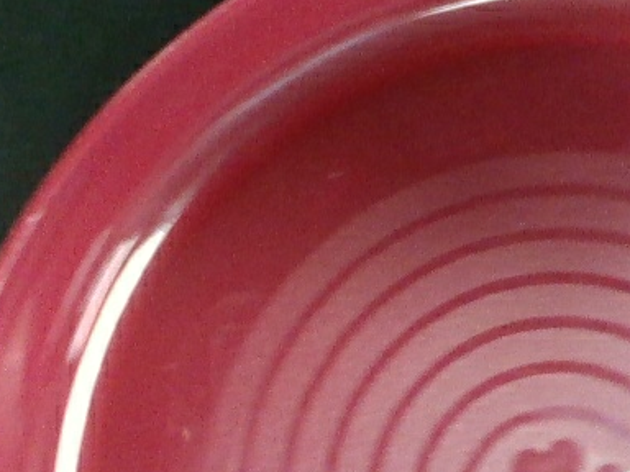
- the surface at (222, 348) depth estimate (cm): 16.1
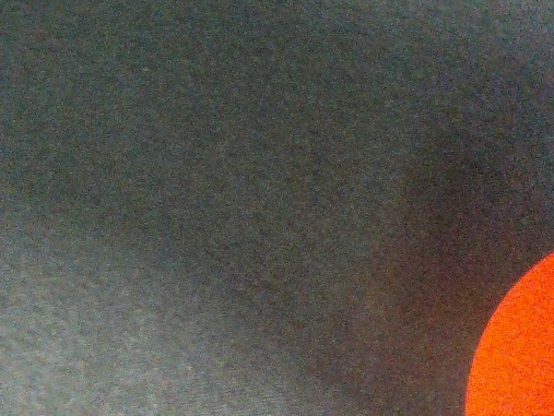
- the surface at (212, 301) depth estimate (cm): 12.7
